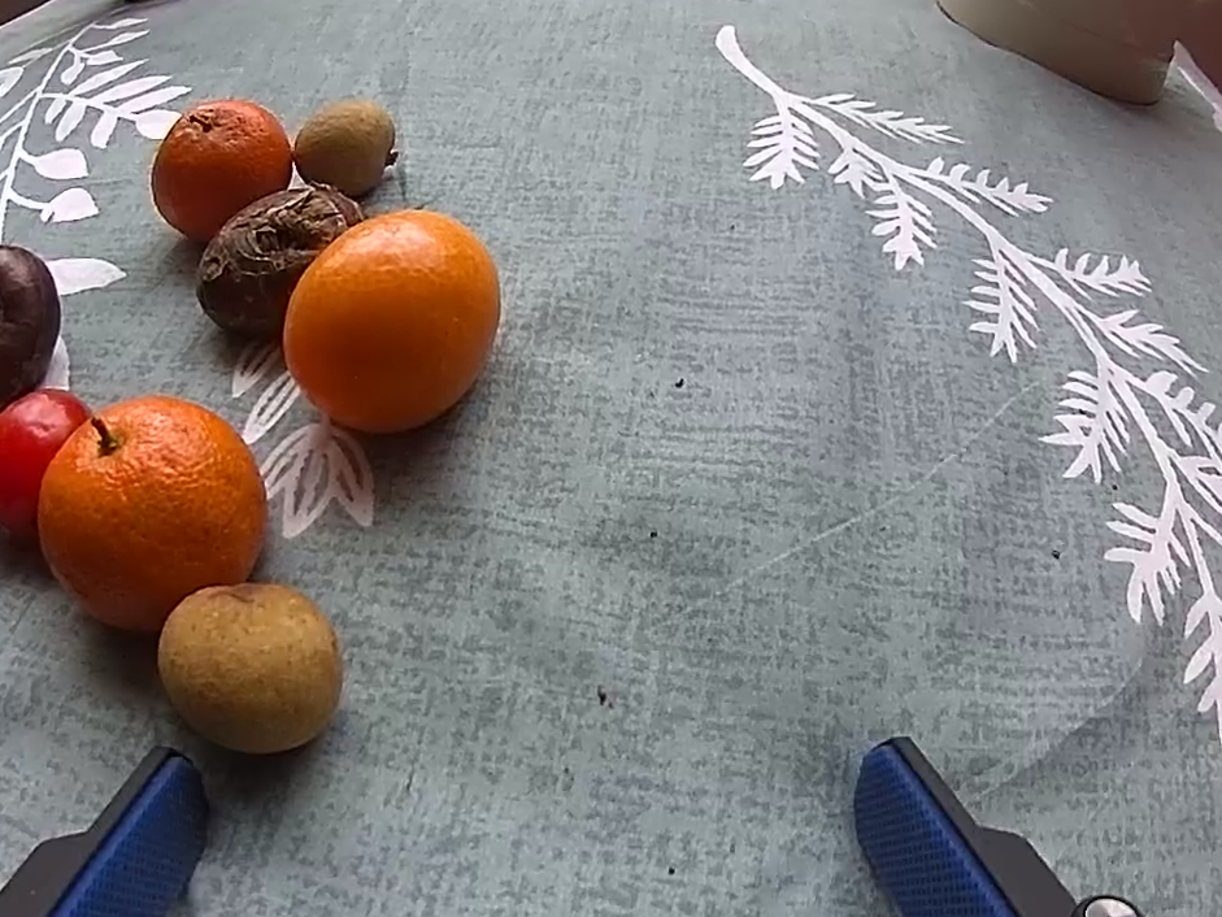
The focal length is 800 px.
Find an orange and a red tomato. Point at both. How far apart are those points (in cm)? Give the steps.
Orange: at (395, 311), depth ≈ 13.0 cm
Red tomato: at (27, 434), depth ≈ 13.0 cm
Gap in the image plane ≈ 7.5 cm
Depth gap = 13.0 - 13.0 = 0.0 cm
Total distance = √(gap in the image plane² + depth gap²) = √(7.5² + 0.0²) = 7.5 cm
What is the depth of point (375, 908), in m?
0.099
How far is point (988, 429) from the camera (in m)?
0.142
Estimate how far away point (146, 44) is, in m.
0.295
